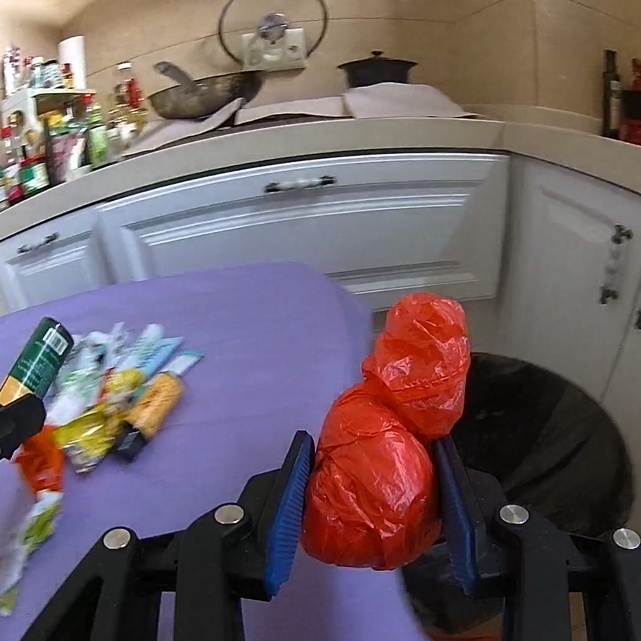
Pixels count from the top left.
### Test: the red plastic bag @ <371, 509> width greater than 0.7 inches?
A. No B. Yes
B

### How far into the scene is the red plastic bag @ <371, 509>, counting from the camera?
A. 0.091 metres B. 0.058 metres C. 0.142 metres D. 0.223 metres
A

